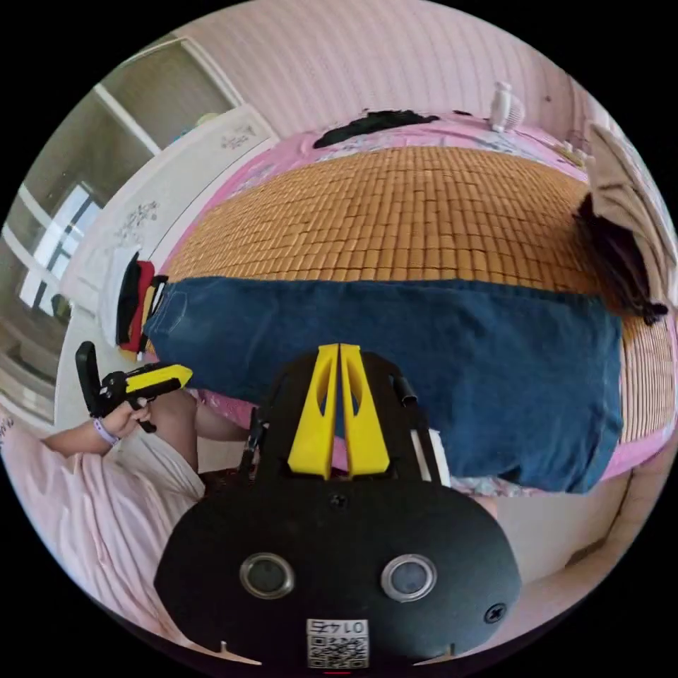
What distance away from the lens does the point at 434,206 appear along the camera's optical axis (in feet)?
0.99

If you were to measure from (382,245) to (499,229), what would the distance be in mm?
218

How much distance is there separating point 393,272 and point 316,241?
0.614 feet

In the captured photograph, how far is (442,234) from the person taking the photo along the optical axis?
274 mm

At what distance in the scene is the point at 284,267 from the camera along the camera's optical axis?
0.37m

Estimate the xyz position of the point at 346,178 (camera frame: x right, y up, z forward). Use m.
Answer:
(0.019, 0.480, 0.451)

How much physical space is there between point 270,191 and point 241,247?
33.5cm

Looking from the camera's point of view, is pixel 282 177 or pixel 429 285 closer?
pixel 429 285

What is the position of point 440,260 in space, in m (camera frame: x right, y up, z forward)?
(0.149, 0.125, 0.256)

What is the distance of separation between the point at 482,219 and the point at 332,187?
0.39 metres

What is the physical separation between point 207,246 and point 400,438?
0.84 m

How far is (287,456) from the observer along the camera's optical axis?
0.198 ft

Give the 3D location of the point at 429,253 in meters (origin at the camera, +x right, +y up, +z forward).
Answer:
(0.138, 0.140, 0.267)

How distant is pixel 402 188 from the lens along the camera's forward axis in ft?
1.16

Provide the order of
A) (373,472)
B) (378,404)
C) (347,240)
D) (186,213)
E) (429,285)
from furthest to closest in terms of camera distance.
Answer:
(186,213)
(347,240)
(429,285)
(378,404)
(373,472)

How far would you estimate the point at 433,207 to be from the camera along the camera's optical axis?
30.3 cm

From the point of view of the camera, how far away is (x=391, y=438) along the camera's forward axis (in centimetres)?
6.6

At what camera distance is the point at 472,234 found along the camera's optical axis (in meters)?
0.25

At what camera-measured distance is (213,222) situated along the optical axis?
0.70 m

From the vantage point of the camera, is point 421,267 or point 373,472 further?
point 421,267

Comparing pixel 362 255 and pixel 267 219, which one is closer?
pixel 362 255

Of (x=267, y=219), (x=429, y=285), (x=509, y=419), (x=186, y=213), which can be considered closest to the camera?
(x=509, y=419)

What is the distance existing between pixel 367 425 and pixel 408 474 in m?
0.02
